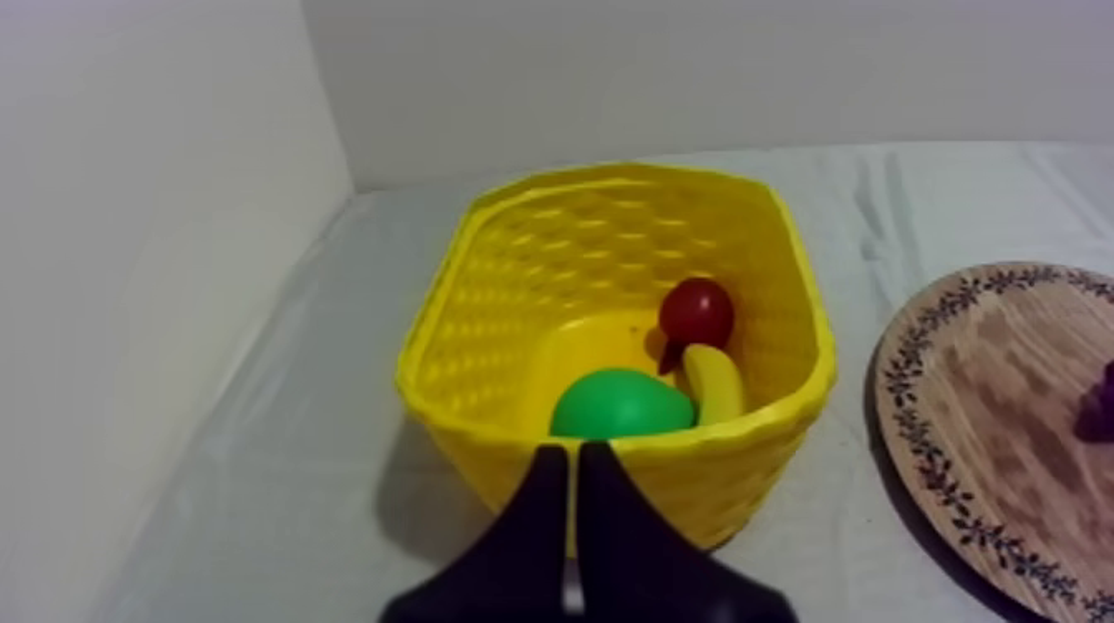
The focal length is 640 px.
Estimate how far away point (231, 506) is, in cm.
37.8
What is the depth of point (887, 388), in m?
0.340
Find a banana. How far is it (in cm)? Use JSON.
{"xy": [718, 385], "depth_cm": 33.7}
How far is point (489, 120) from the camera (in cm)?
66.4
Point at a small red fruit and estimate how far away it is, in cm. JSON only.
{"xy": [695, 310], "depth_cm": 39.0}
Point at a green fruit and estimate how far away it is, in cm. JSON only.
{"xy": [617, 406], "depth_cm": 30.6}
